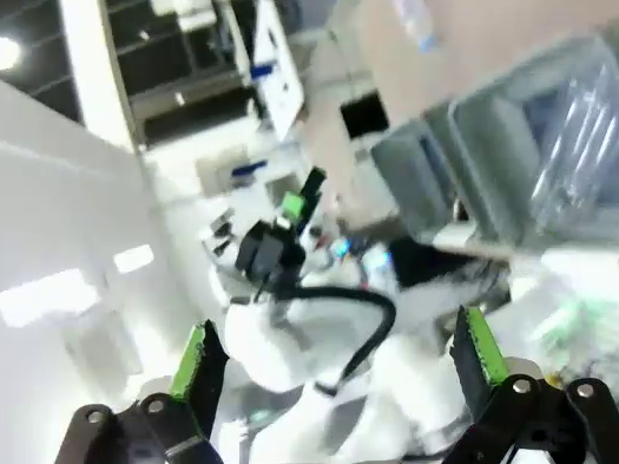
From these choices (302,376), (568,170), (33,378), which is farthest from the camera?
(33,378)

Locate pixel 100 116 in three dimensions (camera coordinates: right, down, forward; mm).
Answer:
(-2835, -1544, 5198)

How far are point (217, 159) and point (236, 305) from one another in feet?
17.538

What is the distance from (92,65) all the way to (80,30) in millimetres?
634

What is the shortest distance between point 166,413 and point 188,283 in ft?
19.001

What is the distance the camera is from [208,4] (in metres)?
4.550

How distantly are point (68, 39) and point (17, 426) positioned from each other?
17.847 ft

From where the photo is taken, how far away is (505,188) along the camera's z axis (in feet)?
1.746

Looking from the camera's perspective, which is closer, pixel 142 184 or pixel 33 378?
pixel 33 378

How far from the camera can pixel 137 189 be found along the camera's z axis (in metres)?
4.986

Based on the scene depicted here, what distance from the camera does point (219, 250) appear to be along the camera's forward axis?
0.592 metres

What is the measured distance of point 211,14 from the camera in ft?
15.501

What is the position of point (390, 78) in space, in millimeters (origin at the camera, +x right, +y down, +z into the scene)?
(178, -338, 894)

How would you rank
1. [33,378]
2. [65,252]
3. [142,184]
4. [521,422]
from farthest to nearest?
[142,184] > [65,252] > [33,378] > [521,422]

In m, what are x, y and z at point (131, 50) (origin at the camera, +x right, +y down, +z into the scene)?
(-2.620, -2.627, 5.511)

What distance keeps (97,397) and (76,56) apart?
15.871ft

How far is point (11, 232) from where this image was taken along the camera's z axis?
2202 mm

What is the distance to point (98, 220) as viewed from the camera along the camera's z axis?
11.624 feet

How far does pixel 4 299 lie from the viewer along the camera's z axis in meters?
1.927

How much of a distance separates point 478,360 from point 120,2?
697.3 cm

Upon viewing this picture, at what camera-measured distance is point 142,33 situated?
18.038 ft

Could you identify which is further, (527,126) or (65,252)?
(65,252)

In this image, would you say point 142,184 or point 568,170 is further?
point 142,184
